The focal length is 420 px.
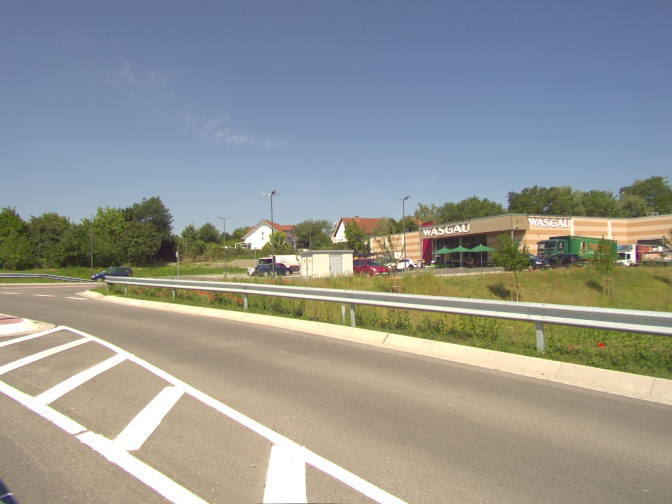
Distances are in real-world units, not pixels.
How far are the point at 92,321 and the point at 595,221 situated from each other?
67.4m

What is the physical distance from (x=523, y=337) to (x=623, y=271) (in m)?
23.8

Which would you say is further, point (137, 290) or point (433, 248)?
point (433, 248)

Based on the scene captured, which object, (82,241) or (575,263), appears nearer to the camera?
(575,263)

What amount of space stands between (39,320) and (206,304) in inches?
185

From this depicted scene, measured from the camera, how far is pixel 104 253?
6808cm

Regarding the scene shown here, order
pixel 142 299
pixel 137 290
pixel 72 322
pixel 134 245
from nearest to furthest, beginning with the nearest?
pixel 72 322 < pixel 142 299 < pixel 137 290 < pixel 134 245

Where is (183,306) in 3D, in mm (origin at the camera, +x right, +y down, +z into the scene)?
(-5069, 1746, 13522)

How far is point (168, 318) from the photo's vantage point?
35.8 feet

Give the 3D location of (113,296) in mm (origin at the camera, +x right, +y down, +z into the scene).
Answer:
(-9401, 1845, 17014)

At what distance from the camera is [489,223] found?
57.1 meters

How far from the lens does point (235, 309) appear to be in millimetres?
12194

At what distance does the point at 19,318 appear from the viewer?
1055 cm

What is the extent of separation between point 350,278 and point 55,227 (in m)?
70.7

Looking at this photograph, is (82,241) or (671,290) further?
(82,241)

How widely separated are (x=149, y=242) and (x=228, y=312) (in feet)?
228

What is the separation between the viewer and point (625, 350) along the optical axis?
2060cm

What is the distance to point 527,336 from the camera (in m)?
24.2

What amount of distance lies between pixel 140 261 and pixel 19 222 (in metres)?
23.2

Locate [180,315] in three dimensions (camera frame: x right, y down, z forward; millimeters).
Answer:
(-4414, 1758, 11593)

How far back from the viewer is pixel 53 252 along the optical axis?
6431cm

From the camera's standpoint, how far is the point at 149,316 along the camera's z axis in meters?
11.6

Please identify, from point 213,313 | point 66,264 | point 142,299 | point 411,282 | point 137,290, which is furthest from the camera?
point 66,264
